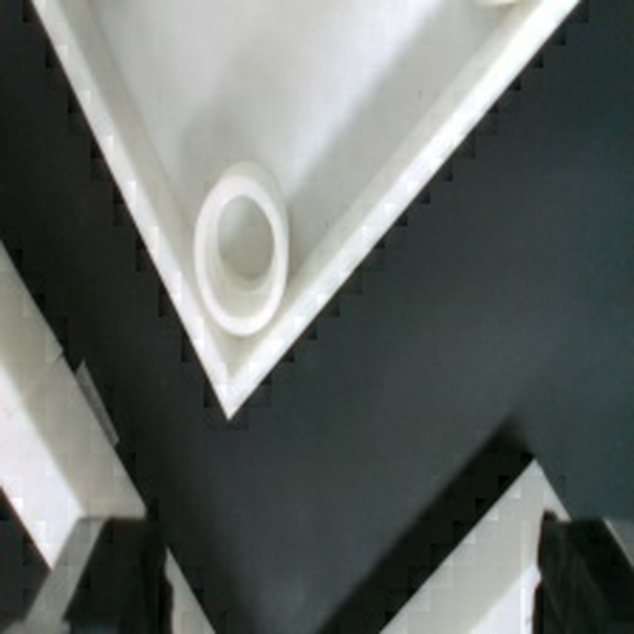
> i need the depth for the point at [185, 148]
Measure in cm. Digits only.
17.6
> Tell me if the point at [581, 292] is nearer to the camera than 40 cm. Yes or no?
yes
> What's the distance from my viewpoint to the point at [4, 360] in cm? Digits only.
16.6
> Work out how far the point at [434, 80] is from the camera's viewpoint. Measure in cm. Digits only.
17.7
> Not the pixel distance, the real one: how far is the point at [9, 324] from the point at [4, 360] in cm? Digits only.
1.0
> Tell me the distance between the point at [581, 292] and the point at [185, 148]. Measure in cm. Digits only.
17.0
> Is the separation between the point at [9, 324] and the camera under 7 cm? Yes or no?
no
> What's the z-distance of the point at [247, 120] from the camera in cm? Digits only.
17.6
